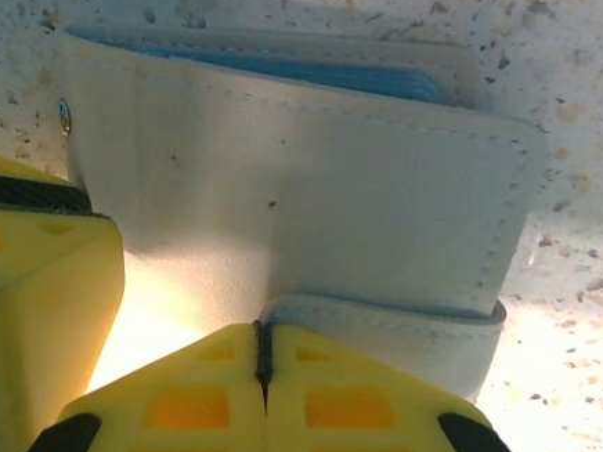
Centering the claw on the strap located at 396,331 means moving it 2.1 centimeters to the right and 0.6 centimeters up.
